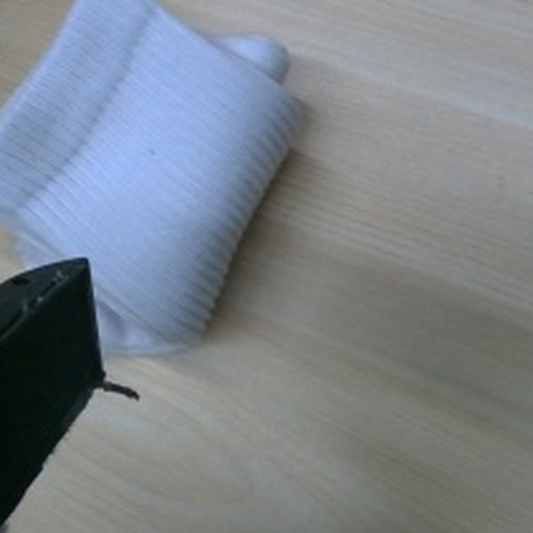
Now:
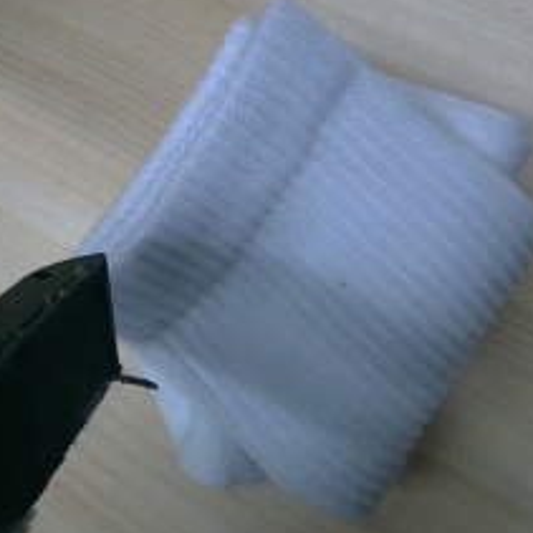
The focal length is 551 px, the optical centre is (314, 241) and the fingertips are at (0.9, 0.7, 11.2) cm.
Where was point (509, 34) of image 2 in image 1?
[289, 7]
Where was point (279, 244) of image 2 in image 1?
[111, 132]
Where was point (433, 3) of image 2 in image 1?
out of view
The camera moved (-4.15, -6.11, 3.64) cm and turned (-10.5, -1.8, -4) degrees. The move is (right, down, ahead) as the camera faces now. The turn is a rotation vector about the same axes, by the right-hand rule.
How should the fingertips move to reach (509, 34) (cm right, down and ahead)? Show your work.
Same point in image 1: (289, 7)
Lens distortion: small
Without the rotation = (289, 7) rotated by (10.5, 1.8, 4) degrees = (327, -124)
Disparity in x = 327 − 509 = -182 px
Pixels from centre = 327 − 314 = 13 px
Depth = (focal length × move right − pixels from centre × move ahead) / disparity = (551 × (-4.15) − 13 × 3.64) / (-182) = (-2286.65 − 47.32) / (-182) = -2333.97 / (-182) = 12.8 cm
Right of the camera = (x − centre x) × depth / focal length = (509 − 314) × 12.8 / 551 = 4.5 cm
Down from the camera = (y − centre y) × depth / focal length = (34 − 241) × 12.8 / 551 = -4.8 cm
Offset = (right, down, depth) − fingertips = (4.5, -4.8, 12.8) − (0.9, 0.7, 11.2) = (3.6, -5.5, 1.6) cm
Between the fingers? no
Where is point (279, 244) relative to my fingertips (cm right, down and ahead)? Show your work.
Same point in image 1: (111, 132)
Lens distortion: small
Without the rotation = (111, 132) rotated by (10.5, 1.8, 4) degrees = (131, 9)
Disparity in y = 9 − 244 = -235 px
Pixels from centre = 9 − 241 = -232 px
Depth = (focal length × move down − pixels from centre × move ahead) / disparity = (551 × (-6.11) − (-232) × 3.64) / (-235) = (-3366.61 − (-844.48)) / (-235) = -2522.13 / (-235) = 10.7 cm
Right of the camera = (x − centre x) × depth / focal length = (279 − 314) × 10.7 / 551 = -0.7 cm
Down from the camera = (y − centre y) × depth / focal length = (244 − 241) × 10.7 / 551 = 0.1 cm
Offset = (right, down, depth) − fingertips = (-0.7, 0.1, 10.7) − (0.9, 0.7, 11.2) = (-1.6, -0.6, -0.5) cm
Between the fingers? yes
